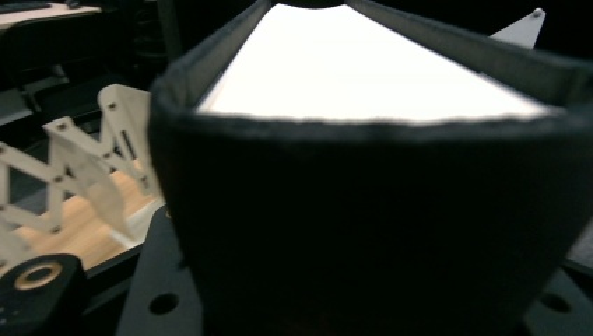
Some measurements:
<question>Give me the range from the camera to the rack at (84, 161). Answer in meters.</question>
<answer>Approx. 0.292m.</answer>
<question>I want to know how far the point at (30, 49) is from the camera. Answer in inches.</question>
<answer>Approx. 41.8in.</answer>
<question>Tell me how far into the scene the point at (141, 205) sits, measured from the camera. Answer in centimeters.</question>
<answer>Approx. 42.9cm.</answer>
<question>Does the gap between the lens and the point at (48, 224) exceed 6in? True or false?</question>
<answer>True.</answer>
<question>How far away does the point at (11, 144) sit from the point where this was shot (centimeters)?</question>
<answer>Approx. 175.6cm.</answer>
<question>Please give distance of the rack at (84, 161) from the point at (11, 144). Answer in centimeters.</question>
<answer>Approx. 206.7cm.</answer>
